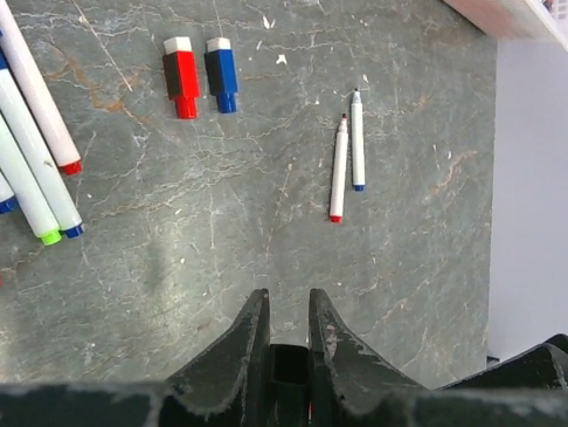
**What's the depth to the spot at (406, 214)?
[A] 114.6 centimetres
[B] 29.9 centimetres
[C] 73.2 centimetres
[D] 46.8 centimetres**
D

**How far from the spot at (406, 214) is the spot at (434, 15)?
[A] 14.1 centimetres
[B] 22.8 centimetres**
B

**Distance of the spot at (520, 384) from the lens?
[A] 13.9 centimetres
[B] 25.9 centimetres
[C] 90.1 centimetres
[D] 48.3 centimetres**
A

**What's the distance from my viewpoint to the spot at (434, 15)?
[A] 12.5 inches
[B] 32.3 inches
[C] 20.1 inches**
C

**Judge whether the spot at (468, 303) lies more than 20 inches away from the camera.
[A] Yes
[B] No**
A

